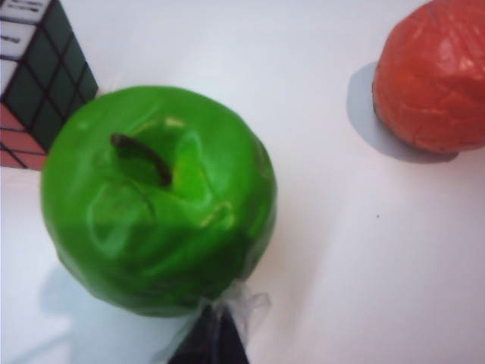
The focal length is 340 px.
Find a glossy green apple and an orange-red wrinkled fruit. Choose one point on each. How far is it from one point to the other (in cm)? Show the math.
Glossy green apple: pixel (159, 198), depth ≈ 9.7 cm
Orange-red wrinkled fruit: pixel (433, 76), depth ≈ 14.5 cm
Difference in the image plane ≈ 11.4 cm
Depth difference = 14.5 - 9.7 = 4.8 cm
Straight-line distance = sqrt(difference in the image plane^2 + depth difference^2) = sqrt(11.4^2 + 4.8^2) = 12.4 cm
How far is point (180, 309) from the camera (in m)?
0.105
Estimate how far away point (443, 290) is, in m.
0.164
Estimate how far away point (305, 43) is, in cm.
22.3
